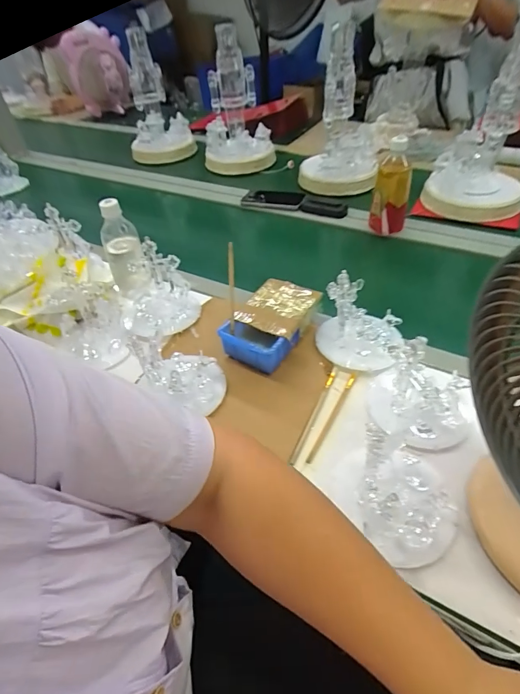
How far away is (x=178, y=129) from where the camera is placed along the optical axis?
1.371 meters

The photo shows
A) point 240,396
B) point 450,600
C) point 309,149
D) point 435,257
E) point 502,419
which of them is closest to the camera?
point 502,419

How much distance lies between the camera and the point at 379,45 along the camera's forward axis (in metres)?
1.140

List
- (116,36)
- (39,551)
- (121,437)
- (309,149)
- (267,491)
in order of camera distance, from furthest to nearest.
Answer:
(116,36)
(309,149)
(267,491)
(121,437)
(39,551)

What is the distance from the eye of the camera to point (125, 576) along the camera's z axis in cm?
23.8

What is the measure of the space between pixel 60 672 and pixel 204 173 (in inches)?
50.24

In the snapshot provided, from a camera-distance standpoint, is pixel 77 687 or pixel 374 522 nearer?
pixel 77 687

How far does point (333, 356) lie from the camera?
59.3 centimetres

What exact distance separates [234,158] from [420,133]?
0.580 m

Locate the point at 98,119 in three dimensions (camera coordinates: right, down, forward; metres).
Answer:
(-0.817, -1.154, 1.982)

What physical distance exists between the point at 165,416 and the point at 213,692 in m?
0.305

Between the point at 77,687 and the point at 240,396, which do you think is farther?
the point at 240,396

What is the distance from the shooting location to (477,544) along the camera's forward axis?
0.406m

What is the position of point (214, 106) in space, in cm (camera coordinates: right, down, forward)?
(-14.1, -74.7, 121.4)

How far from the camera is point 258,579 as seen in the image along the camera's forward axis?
0.282m

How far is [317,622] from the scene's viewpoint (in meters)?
0.268

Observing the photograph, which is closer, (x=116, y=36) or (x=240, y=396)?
(x=240, y=396)

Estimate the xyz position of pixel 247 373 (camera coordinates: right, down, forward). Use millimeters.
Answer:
(-19, 41, 593)

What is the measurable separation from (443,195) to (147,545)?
953 mm

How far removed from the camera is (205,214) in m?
1.093

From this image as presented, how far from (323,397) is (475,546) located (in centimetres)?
23.6

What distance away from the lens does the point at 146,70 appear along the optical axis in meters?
1.294

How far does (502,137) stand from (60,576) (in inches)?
40.37
